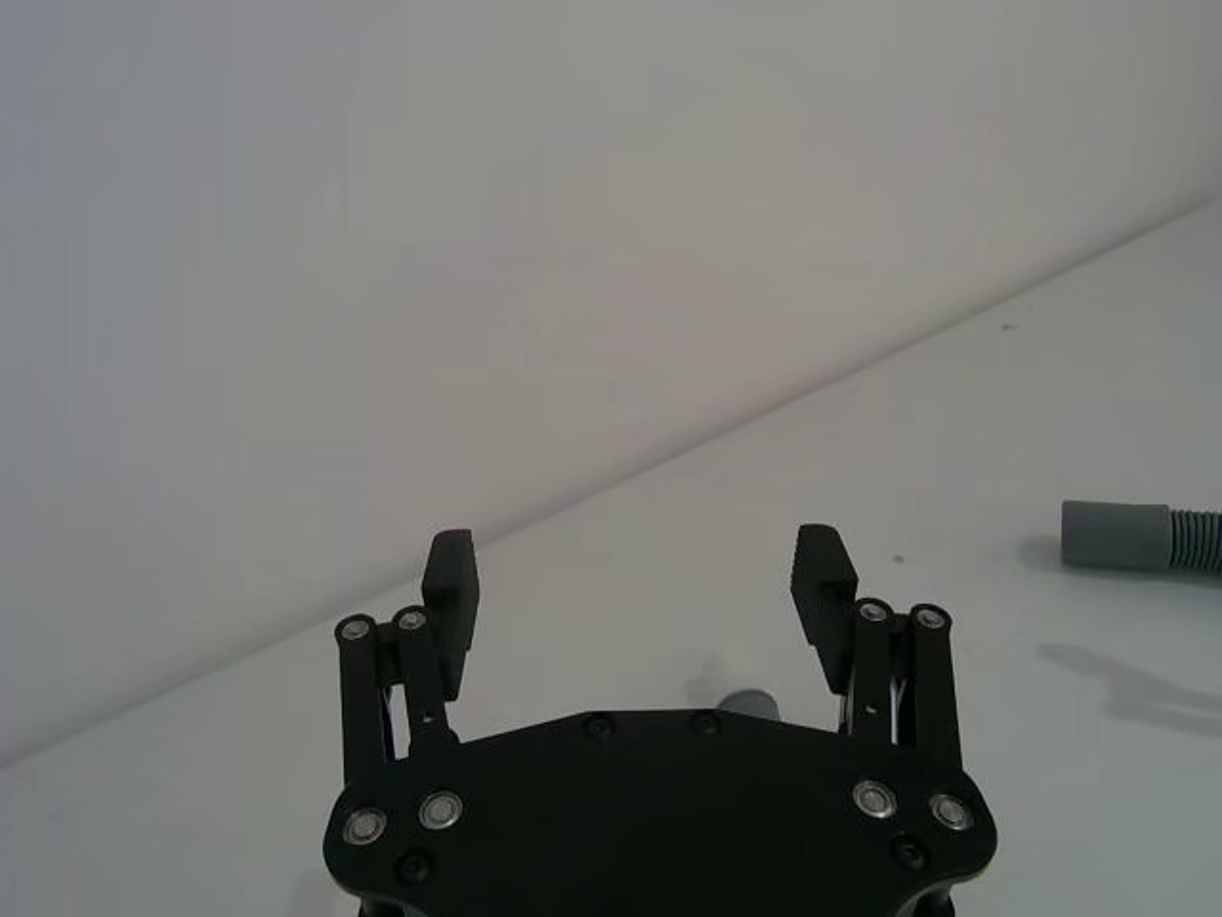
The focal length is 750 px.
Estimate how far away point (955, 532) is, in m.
0.38
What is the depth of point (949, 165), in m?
0.53
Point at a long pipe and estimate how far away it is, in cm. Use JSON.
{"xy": [1169, 539], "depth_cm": 31.0}
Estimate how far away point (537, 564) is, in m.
0.46
